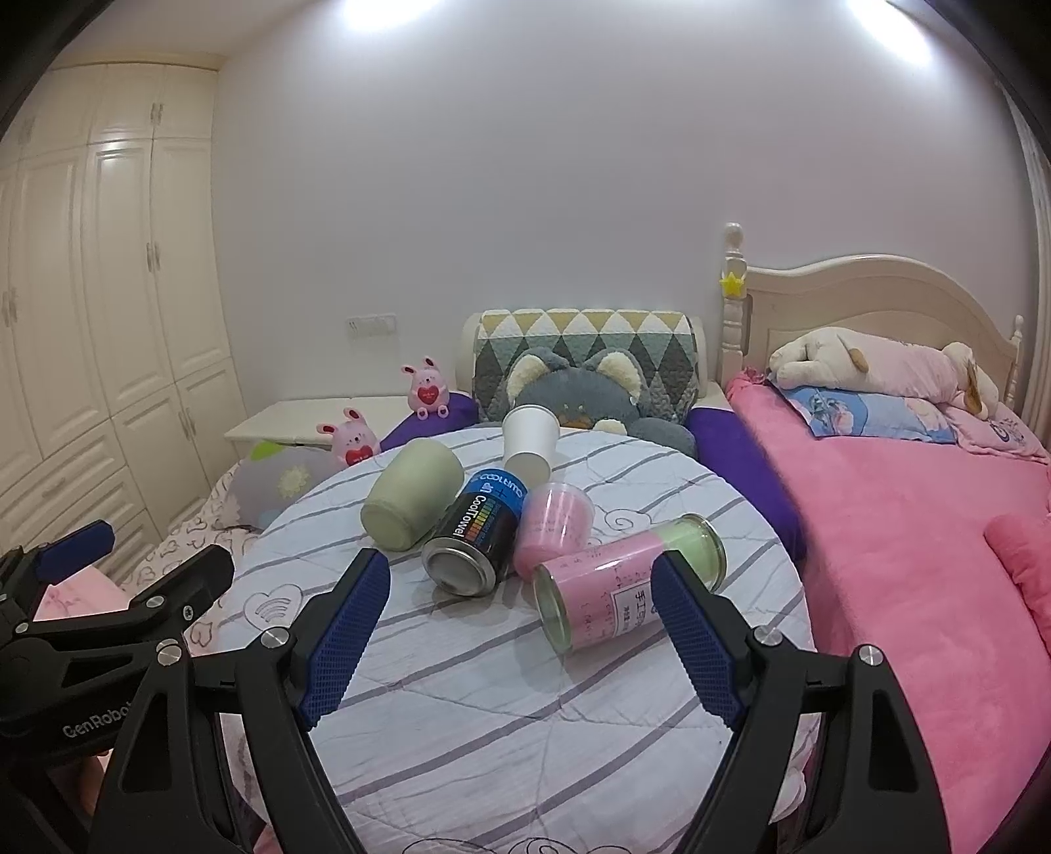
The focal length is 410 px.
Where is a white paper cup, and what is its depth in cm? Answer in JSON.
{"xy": [529, 441], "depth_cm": 45.4}
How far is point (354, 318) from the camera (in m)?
1.45
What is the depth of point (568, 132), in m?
0.97
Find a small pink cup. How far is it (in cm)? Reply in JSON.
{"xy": [556, 529], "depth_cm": 31.3}
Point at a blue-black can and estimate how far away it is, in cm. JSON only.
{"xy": [477, 529], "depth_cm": 31.0}
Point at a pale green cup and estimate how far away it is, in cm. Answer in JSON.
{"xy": [411, 503], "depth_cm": 36.3}
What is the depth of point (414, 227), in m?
1.23
